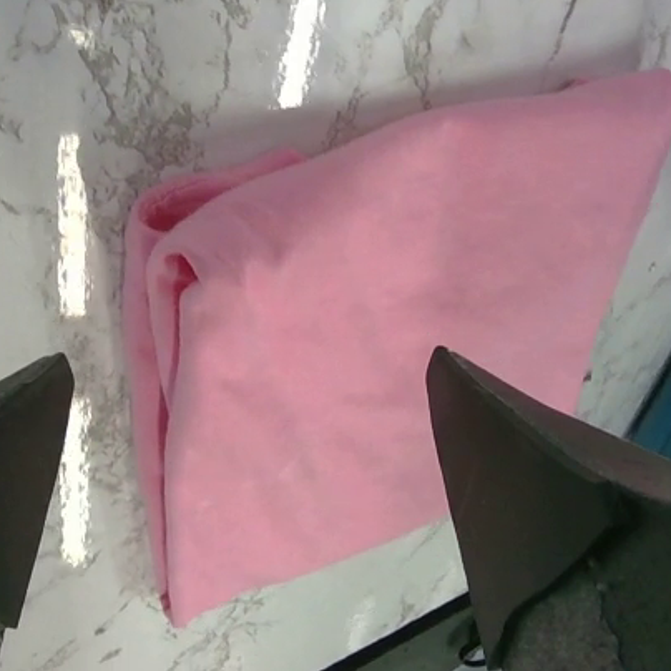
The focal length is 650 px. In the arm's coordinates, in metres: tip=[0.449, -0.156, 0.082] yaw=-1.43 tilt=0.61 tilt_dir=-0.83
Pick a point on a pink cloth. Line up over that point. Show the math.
Pink cloth: at (294, 291)
Where the gripper would land: (179, 292)
Gap right in the image: about 0.038 m
Gap up in the image: about -0.012 m
Image right, in the arm's axes = (cos(yaw), sin(yaw)) = (cos(-1.43), sin(-1.43)) = (0.140, -0.990)
Image up, in the arm's axes = (-sin(yaw), cos(yaw)) = (0.990, 0.140)
Move = gap right * image right + gap up * image up = 0.038 * (0.140, -0.990) + (-0.012) * (0.990, 0.140) = (-0.007, -0.039) m
Target = tip + move = (0.449, -0.156) + (-0.007, -0.039) = (0.442, -0.195) m
Length of the move = sqrt((-0.007)^2 + (-0.039)^2) = 0.040 m
Lined up before moving (within 0.02 m)? 0.040 >= 0.02, so no
